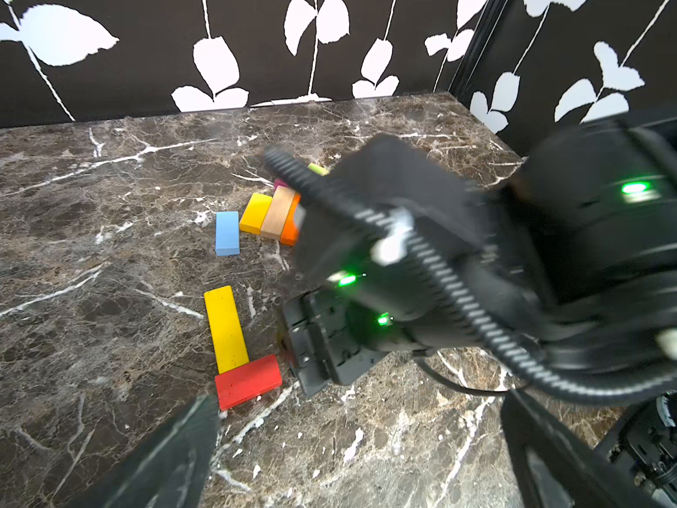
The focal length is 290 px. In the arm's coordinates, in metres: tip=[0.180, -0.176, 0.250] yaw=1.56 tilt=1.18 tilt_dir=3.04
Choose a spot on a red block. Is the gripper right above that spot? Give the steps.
Red block: at (247, 381)
Going straight down, the gripper lands at: (299, 469)
Gap right in the image: about -0.061 m
Gap up in the image: about 0.064 m
Image right, in the arm's axes = (cos(yaw), sin(yaw)) = (cos(1.56), sin(1.56)) = (0.011, 1.000)
Image up, in the arm's axes = (-sin(yaw), cos(yaw)) = (-1.000, 0.011)
Move = gap right * image right + gap up * image up = -0.061 * (0.011, 1.000) + 0.064 * (-1.000, 0.011) = (-0.065, -0.060) m
Target = tip + move = (0.180, -0.176) + (-0.065, -0.060) = (0.115, -0.236) m
Length of the move = sqrt((-0.065)^2 + (-0.060)^2) = 0.088 m
Lined up (within 0.02 m)? 0.088 >= 0.02, so no
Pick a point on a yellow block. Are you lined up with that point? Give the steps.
Yellow block: at (227, 334)
Going straight down, the gripper lands at: (299, 469)
Gap right in the image: about -0.091 m
Gap up in the image: about 0.108 m
Image right, in the arm's axes = (cos(yaw), sin(yaw)) = (cos(1.56), sin(1.56)) = (0.011, 1.000)
Image up, in the arm's axes = (-sin(yaw), cos(yaw)) = (-1.000, 0.011)
Move = gap right * image right + gap up * image up = -0.091 * (0.011, 1.000) + 0.108 * (-1.000, 0.011) = (-0.109, -0.090) m
Target = tip + move = (0.180, -0.176) + (-0.109, -0.090) = (0.071, -0.266) m
Length of the move = sqrt((-0.109)^2 + (-0.090)^2) = 0.141 m
Lined up (within 0.02 m)? 0.141 >= 0.02, so no
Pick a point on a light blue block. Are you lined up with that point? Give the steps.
Light blue block: at (227, 246)
Going straight down, the gripper lands at: (299, 469)
Gap right in the image: about -0.119 m
Gap up in the image: about 0.215 m
Image right, in the arm's axes = (cos(yaw), sin(yaw)) = (cos(1.56), sin(1.56)) = (0.011, 1.000)
Image up, in the arm's axes = (-sin(yaw), cos(yaw)) = (-1.000, 0.011)
Move = gap right * image right + gap up * image up = -0.119 * (0.011, 1.000) + 0.215 * (-1.000, 0.011) = (-0.216, -0.117) m
Target = tip + move = (0.180, -0.176) + (-0.216, -0.117) = (-0.036, -0.293) m
Length of the move = sqrt((-0.216)^2 + (-0.117)^2) = 0.246 m
Lined up (within 0.02 m)? 0.246 >= 0.02, so no
